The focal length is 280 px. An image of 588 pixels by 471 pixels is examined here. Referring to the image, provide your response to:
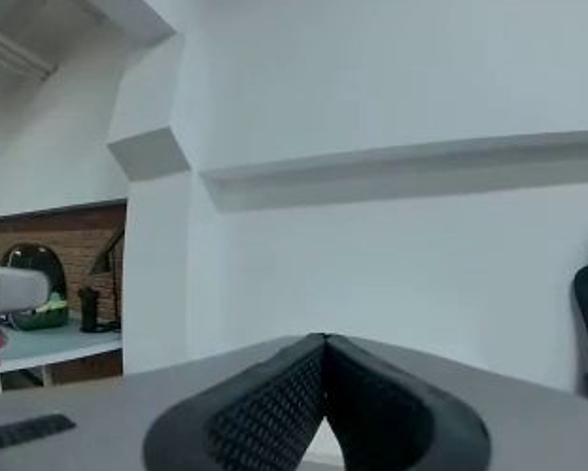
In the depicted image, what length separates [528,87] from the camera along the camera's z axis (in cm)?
69.9

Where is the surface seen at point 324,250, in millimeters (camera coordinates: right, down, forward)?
(114, 59, 1092)

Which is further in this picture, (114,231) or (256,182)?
(114,231)

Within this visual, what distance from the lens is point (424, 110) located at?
2.747 feet

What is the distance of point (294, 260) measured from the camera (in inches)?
44.72

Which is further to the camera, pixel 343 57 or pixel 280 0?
pixel 280 0

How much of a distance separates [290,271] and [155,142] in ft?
2.452

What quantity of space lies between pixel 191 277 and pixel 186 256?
0.275 ft

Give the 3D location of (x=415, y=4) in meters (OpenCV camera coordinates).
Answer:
(0.479, -0.943, 0.871)

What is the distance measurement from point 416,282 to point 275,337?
59.0cm

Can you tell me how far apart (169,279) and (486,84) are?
1398mm

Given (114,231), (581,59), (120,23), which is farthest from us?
(114,231)

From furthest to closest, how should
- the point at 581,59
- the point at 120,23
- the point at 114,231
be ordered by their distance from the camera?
the point at 114,231
the point at 120,23
the point at 581,59

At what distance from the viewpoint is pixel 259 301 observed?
3.863 feet

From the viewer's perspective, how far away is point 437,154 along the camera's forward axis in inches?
36.09

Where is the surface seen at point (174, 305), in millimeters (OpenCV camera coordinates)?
(-466, 278, 1104)

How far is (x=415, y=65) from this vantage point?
2.818 feet

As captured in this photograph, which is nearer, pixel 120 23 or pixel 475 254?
pixel 475 254

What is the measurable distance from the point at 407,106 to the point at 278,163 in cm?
51.5

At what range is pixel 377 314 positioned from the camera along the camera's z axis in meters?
1.003

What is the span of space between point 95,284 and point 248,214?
0.934m

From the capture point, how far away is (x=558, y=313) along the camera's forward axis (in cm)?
75.8

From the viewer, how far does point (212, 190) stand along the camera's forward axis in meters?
1.249
